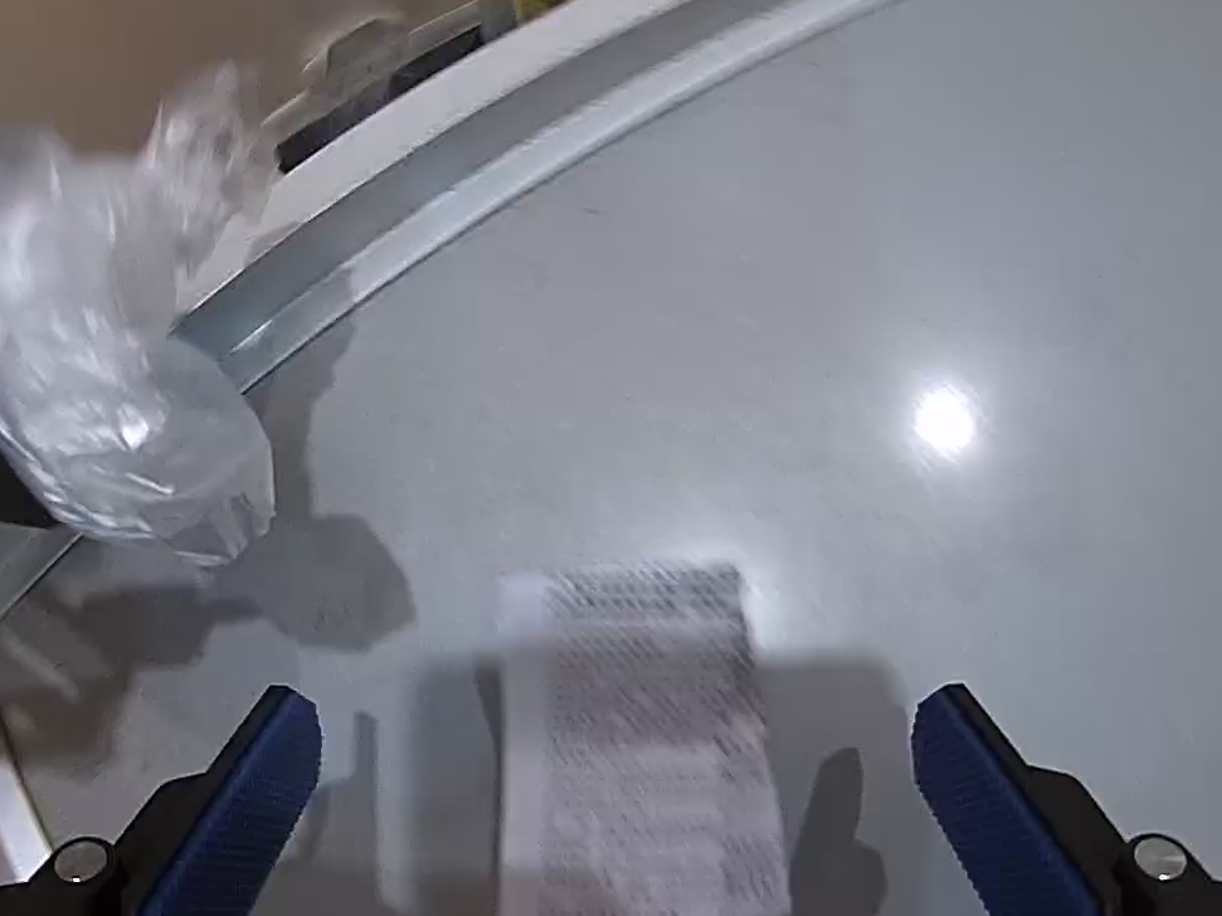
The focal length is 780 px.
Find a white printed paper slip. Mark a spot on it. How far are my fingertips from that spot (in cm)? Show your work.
Where the fingertips would meet: at (626, 711), depth ~ 12.9 cm
White printed paper slip: at (641, 754), depth ~ 13.9 cm
Ahead = object depth - fingertip depth = 13.9 - 12.9 = 1.0 cm
Right of the fingertips ~ 0.3 cm
Down from the fingertips ~ 1.1 cm
Total distance = sqrt(ahead**2 + right**2 + down**2) = sqrt(1.0**2 + 0.3**2 + 1.1**2) = 1.5 cm
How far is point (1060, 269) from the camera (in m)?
0.156
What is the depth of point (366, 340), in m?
0.164
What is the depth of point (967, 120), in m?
0.168
